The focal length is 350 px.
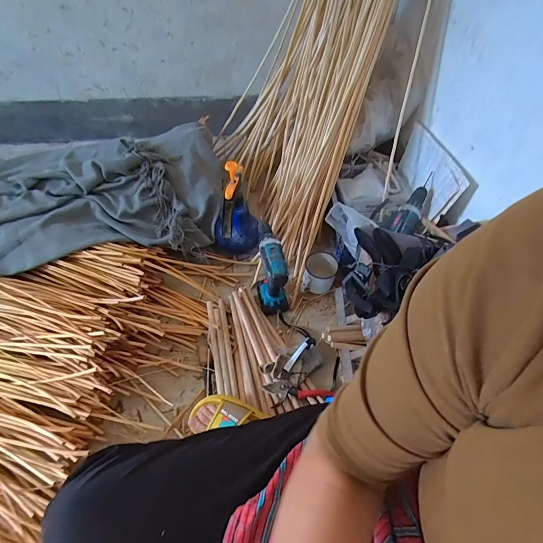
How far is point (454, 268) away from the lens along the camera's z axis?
200 millimetres

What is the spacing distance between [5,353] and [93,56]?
0.91m

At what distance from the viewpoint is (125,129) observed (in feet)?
4.26

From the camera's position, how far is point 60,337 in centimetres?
76.0

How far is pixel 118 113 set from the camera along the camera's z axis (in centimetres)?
124.5

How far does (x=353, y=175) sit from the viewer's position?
1.07 metres

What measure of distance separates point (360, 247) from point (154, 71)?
0.93 metres

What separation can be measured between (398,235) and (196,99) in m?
0.91

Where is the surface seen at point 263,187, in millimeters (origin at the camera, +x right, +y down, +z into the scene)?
(-28, -289, 1191)

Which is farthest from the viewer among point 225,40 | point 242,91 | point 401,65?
point 242,91

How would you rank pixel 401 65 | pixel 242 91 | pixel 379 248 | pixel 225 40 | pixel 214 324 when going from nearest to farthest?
pixel 379 248, pixel 214 324, pixel 401 65, pixel 225 40, pixel 242 91

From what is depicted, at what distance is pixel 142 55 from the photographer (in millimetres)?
1092

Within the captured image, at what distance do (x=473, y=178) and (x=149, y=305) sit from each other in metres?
0.84

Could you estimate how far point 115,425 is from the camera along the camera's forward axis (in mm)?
767

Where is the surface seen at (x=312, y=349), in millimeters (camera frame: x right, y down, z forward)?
(105, 200, 883)

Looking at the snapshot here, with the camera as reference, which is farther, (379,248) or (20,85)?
(20,85)

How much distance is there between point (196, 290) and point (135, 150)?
17.29 inches

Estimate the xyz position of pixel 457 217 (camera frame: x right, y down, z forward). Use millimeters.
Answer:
(462, -134, 858)

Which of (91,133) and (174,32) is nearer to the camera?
(174,32)

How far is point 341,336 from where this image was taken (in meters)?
0.87

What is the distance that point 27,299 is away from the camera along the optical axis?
2.644 ft

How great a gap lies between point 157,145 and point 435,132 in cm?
78.4

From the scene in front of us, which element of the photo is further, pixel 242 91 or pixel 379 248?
pixel 242 91
